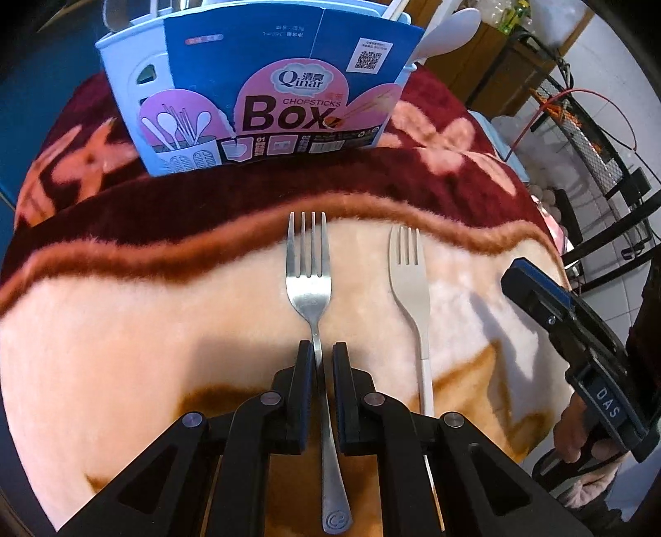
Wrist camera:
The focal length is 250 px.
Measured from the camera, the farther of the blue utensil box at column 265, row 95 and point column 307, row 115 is point column 307, row 115.
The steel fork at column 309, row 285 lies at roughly thirteen centimetres from the camera.
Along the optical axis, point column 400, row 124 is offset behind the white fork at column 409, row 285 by eight centimetres.
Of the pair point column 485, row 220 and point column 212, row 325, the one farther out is point column 485, row 220.
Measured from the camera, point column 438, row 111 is twenty-four centimetres away.
